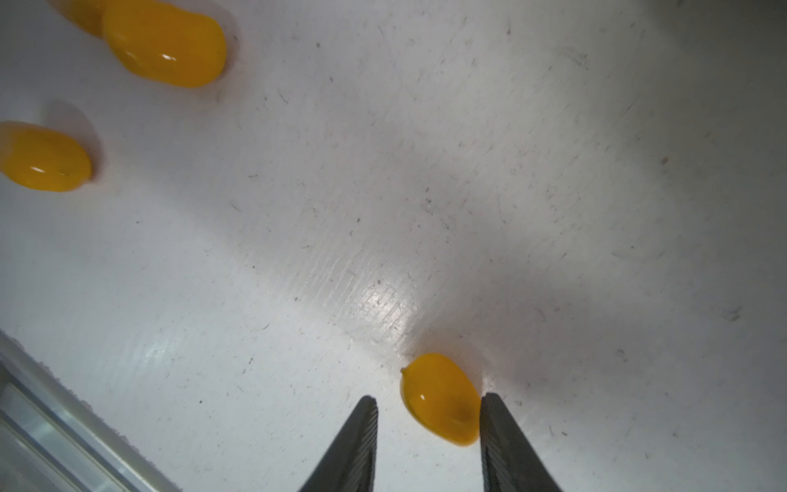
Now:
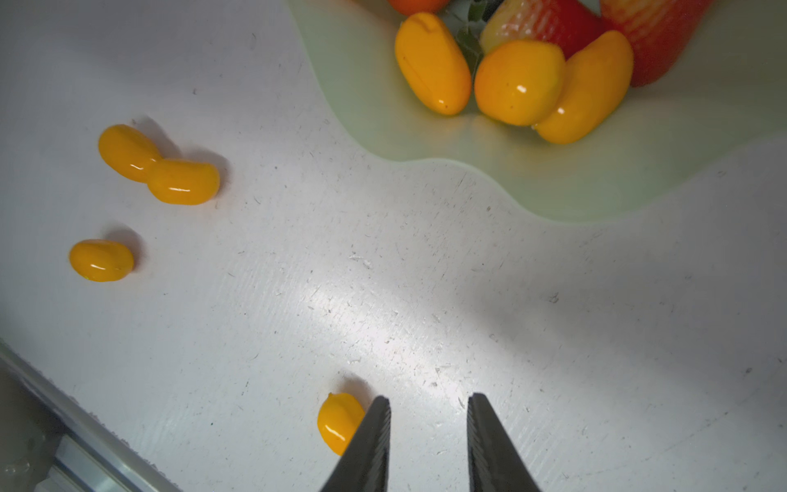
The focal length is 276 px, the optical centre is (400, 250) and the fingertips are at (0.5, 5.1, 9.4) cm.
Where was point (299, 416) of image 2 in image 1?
[320, 411]
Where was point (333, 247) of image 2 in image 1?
[397, 187]
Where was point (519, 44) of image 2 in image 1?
out of view
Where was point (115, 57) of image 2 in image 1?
out of view
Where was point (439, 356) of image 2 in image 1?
[533, 367]
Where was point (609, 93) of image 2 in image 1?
out of view
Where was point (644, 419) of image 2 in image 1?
out of view
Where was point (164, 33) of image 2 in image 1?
out of view
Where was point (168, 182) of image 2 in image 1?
[139, 36]
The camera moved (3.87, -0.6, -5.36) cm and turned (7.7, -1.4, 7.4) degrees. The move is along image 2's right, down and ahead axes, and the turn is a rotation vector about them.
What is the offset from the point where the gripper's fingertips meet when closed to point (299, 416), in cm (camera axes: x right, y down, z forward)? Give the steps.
Match in image 1: (320, 411)
Lens distortion: small
Without the rotation = (320, 411) rotated by (-7.7, 1.4, -7.4) degrees = (346, 474)
Parallax in y = 474 - 416 = 58 px
Pixels from centre = 474 - 250 = 224 px
Depth = (focal length · move down - pixels from centre · move ahead) / parallax = (276 · (-0.6) - 224 · (-5.36)) / 58 = (-165.6 - (-1200.64)) / 58 = 1035.04 / 58 = 17.8 cm
Right of the camera ≈ -6.5 cm
Down from the camera ≈ 10.0 cm
From the fingertips = (right, down, depth) - fingertips = (-6.5, 10.0, 17.8) - (0.5, 5.1, 9.4) = (-7.0, 4.9, 8.4) cm
Between the fingers? no
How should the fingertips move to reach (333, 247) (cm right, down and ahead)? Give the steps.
Match in image 1: (397, 187)
Lens distortion: small
Without the rotation = (397, 187) rotated by (-7.7, 1.4, -7.4) degrees = (398, 225)
Parallax in x = 398 - 333 = 65 px
Pixels from centre = 398 - 400 = -2 px
Depth = (focal length · move right - pixels from centre · move ahead) / parallax = (276 · 3.87 - (-2) · (-5.36)) / 65 = (1068.12 - 10.72) / 65 = 1057.4 / 65 = 16.3 cm
Right of the camera = (x - centre x) · depth / focal length = (333 - 400) · 16.3 / 276 = -4.0 cm
Down from the camera = (y - centre y) · depth / focal length = (247 - 250) · 16.3 / 276 = -0.2 cm
From the fingertips = (right, down, depth) - fingertips = (-4.0, -0.2, 16.3) - (0.5, 5.1, 9.4) = (-4.5, -5.3, 6.9) cm
Between the fingers? no
